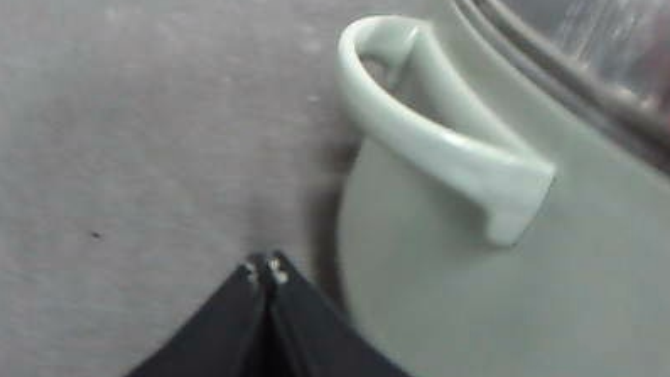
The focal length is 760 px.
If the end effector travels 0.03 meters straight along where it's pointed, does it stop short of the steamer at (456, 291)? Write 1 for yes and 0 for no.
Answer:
1
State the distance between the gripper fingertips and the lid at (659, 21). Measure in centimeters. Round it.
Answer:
26 centimeters
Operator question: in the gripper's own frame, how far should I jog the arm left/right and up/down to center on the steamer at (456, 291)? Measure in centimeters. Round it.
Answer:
5 centimeters to the right, then 4 centimeters down
